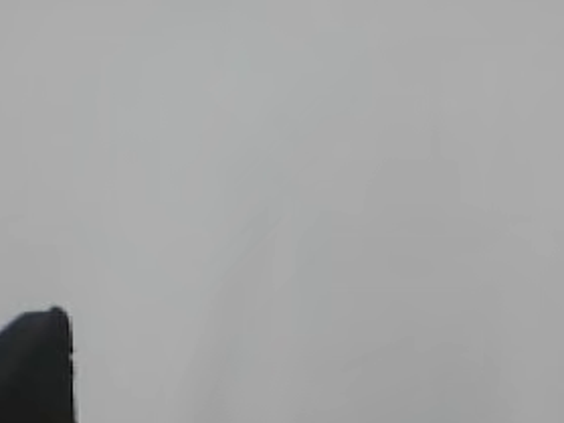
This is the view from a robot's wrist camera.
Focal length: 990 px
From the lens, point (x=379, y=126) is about 43 cm away.
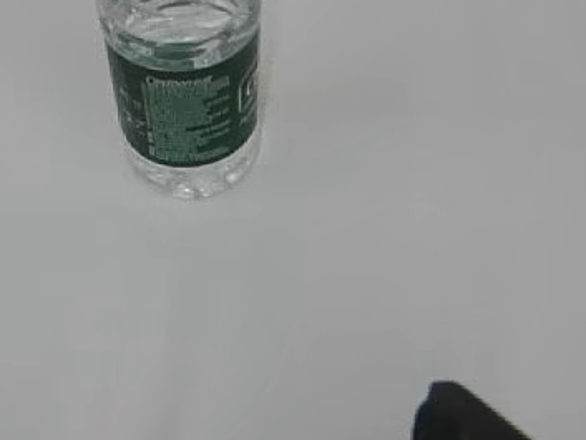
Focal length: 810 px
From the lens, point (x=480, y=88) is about 39 cm away.
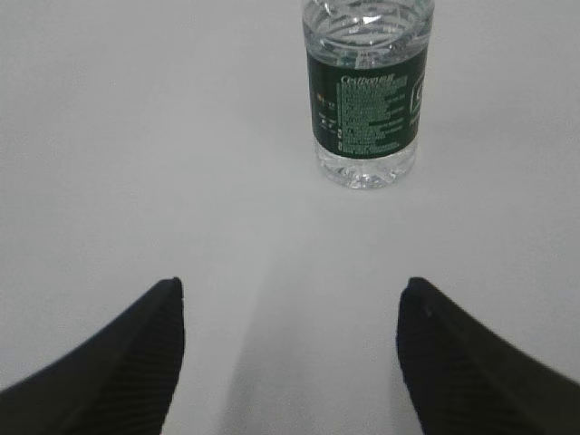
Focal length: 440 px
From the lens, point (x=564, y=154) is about 25 cm away.
